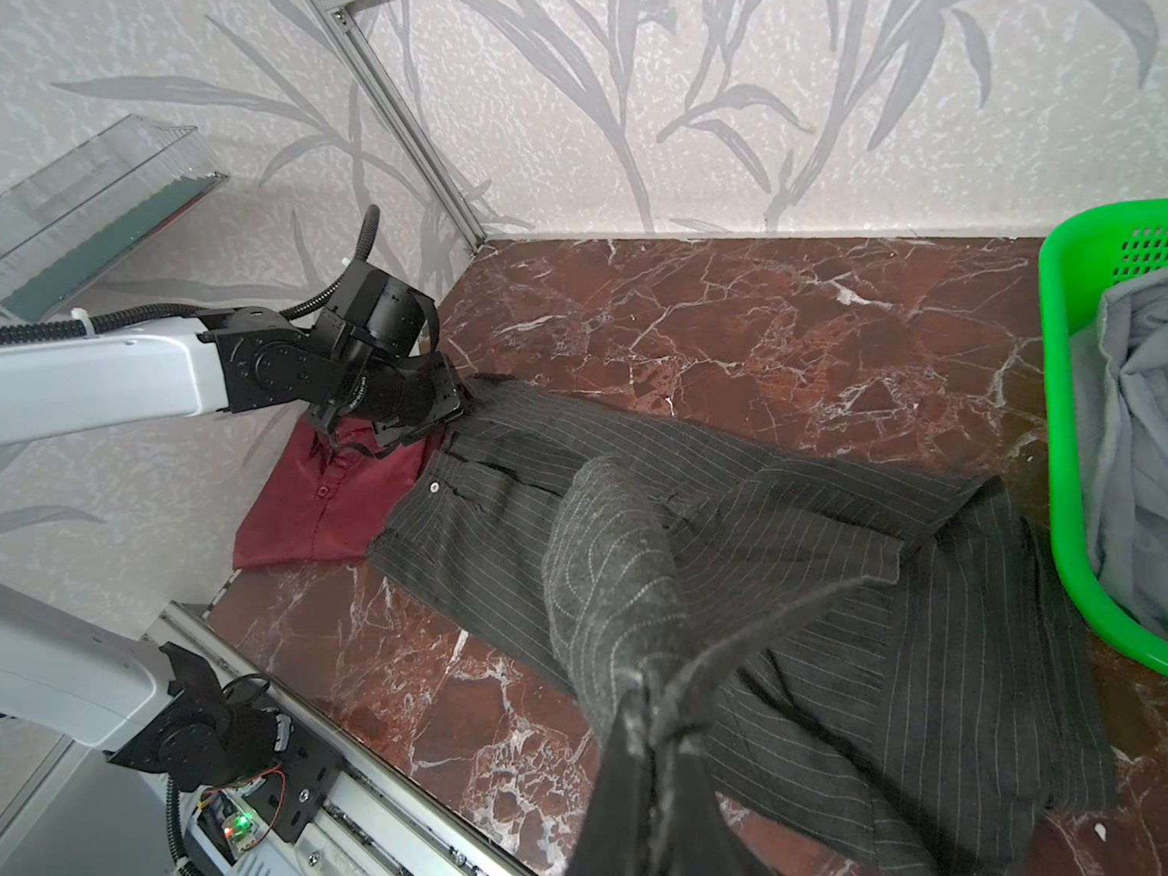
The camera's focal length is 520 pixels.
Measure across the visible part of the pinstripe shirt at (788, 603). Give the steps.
Real span ≈ 66.9 cm
Opposite edges: (445, 438), (1110, 758)
Span in pixels = sqrt((1110 - 445)^2 + (758 - 438)^2) = 738 px
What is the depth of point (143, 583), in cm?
68.5
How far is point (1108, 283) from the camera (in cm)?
48.1
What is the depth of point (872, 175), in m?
0.648
